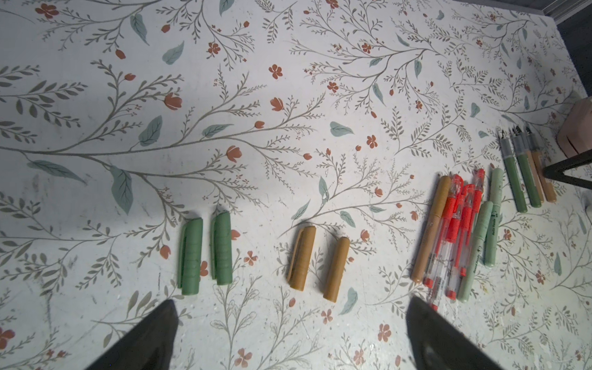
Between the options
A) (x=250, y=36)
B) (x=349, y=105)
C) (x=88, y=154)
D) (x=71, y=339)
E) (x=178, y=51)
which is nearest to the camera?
(x=71, y=339)

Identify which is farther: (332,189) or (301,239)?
(332,189)

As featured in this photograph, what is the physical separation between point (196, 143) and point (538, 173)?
0.51 metres

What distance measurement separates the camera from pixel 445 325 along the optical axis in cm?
7.8

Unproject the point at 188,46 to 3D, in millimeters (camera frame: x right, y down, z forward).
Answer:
(-112, -135, 235)

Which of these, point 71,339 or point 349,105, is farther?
point 349,105

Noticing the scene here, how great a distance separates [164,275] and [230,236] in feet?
0.19

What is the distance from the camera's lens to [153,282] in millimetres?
186

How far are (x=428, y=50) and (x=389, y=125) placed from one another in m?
0.16

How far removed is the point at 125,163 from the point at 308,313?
208mm

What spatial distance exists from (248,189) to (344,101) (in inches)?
6.31

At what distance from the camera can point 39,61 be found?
0.618 ft

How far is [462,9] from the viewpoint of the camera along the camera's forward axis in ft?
1.39

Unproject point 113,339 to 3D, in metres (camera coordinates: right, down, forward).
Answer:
(-0.135, 0.107, 0.171)

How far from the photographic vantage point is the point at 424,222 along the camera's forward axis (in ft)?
0.96

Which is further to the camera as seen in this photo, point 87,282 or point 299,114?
point 299,114

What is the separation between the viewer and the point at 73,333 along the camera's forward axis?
0.538 ft

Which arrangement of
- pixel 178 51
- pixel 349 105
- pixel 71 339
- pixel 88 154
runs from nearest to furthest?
pixel 71 339 → pixel 88 154 → pixel 178 51 → pixel 349 105

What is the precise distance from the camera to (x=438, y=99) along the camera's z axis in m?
0.35

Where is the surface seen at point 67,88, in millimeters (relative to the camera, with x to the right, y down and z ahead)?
(-196, -77, 192)

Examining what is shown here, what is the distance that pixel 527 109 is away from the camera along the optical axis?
42.5cm

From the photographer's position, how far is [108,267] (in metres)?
0.18

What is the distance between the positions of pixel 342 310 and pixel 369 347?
4.4cm
